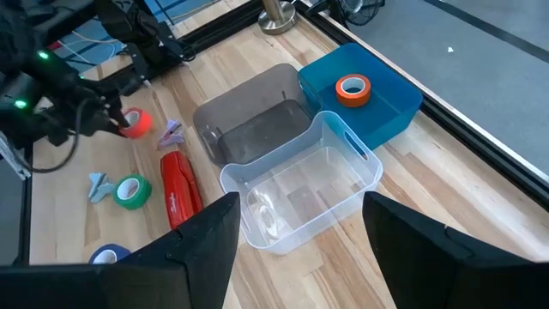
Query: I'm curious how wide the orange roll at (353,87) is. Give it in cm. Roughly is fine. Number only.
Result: 6
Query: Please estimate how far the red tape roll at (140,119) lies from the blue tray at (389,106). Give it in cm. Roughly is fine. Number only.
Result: 47
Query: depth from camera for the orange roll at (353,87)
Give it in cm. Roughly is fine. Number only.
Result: 52
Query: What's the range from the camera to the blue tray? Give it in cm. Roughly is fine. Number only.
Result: 49
